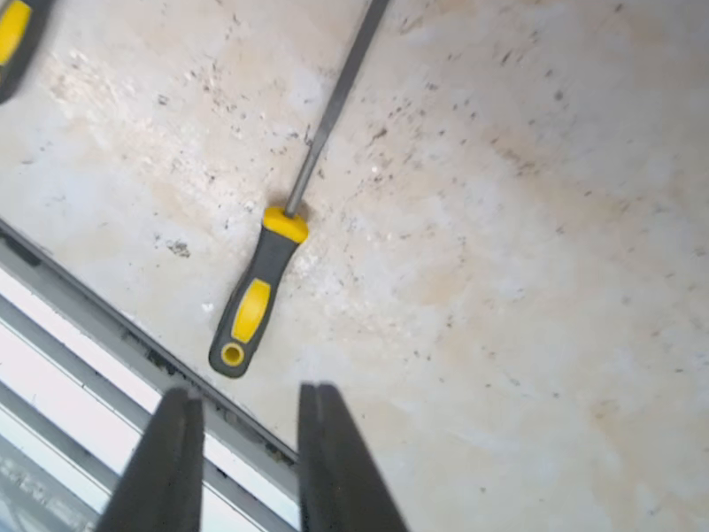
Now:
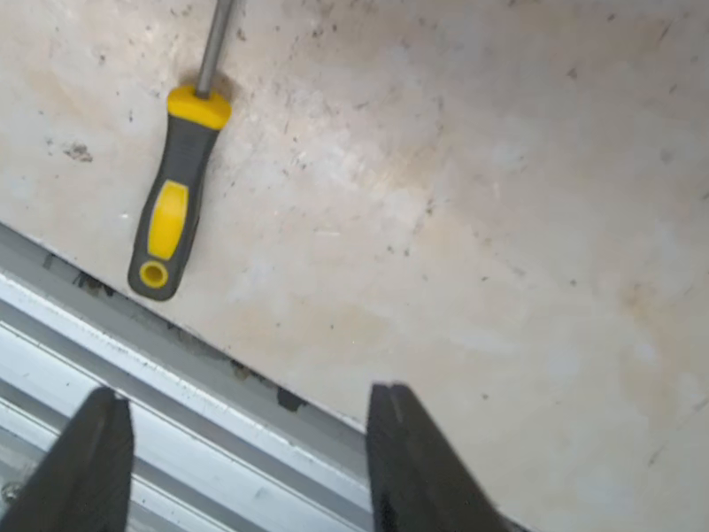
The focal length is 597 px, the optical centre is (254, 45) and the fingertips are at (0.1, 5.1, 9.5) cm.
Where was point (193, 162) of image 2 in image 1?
[276, 267]
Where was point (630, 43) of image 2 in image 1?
[600, 213]
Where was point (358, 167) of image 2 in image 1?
[398, 284]
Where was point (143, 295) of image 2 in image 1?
[219, 371]
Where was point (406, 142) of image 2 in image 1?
[436, 269]
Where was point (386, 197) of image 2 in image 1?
[417, 311]
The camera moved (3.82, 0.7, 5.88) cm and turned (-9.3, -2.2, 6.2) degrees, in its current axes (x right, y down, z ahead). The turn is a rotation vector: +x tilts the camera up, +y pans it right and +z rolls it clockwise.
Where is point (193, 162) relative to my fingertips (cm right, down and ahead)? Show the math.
Same point in image 1: (276, 267)
Lens distortion: small
With the camera's turn undone = (276, 267) rotated by (9.3, 2.2, -6.2) degrees = (315, 158)
Shift in x = 315 - 193 = 122 px
Pixels from centre = 315 - 254 = 61 px
Depth = (focal length * move right - pixels from centre * move ahead) / shift = (597 * 3.82 - 61 * 5.88) / 122 = (2280.54 - 358.68) / 122 = 1921.86 / 122 = 15.8 cm
Right of the camera ≈ -1.6 cm
Down from the camera ≈ 2.9 cm
From the fingertips = (right, down, depth) - fingertips = (-1.6, 2.9, 15.8) - (0.1, 5.1, 9.5) = (-1.7, -2.2, 6.3) cm
Is that point where the fingertips would close? no
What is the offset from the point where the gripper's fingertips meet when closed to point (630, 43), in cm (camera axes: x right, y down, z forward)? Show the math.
Same point in image 1: (600, 213)
Lens distortion: small, but non-square pixels can throw off triangulation
Depth by eye ≈ 14.4 cm
Right of the camera = (x - centre x) * depth / focal length = (630 - 254) * 14.4 / 597 = 9.1 cm
Down from the camera = (y - centre y) * depth / focal length = (43 - 45) * 14.4 / 597 = 0.0 cm
From the fingertips = (right, down, depth) - fingertips = (9.1, 0.0, 14.4) - (0.1, 5.1, 9.5) = (9.0, -5.1, 4.9) cm
Is that point where the fingertips would close? no
